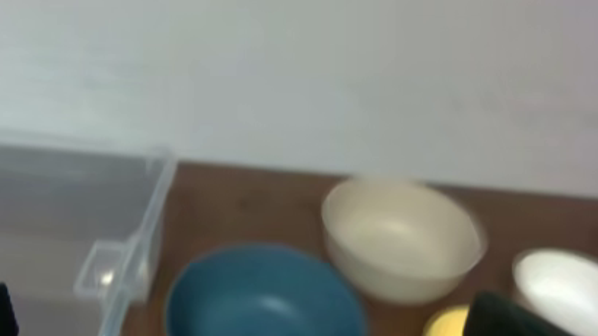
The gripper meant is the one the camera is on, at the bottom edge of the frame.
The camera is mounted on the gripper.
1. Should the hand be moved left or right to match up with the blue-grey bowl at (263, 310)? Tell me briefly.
The blue-grey bowl at (263, 310) lies to the gripper's right.
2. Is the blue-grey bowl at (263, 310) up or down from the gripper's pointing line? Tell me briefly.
The gripper should go down.
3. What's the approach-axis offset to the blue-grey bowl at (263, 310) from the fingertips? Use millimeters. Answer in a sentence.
Along the tool axis, the blue-grey bowl at (263, 310) sits beyond the tool tip by 290 millimeters.
